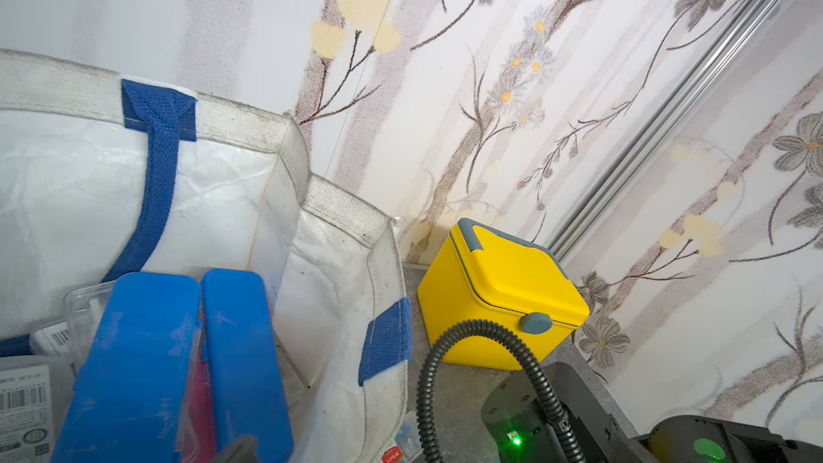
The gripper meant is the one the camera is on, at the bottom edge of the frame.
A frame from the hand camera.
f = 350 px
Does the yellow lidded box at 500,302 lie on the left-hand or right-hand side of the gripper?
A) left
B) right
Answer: B)
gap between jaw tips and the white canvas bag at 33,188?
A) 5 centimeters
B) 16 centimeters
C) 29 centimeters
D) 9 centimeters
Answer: C)
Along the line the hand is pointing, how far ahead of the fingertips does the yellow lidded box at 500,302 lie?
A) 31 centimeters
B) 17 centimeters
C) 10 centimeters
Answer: A)
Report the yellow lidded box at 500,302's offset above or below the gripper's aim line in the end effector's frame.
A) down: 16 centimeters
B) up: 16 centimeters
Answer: A)
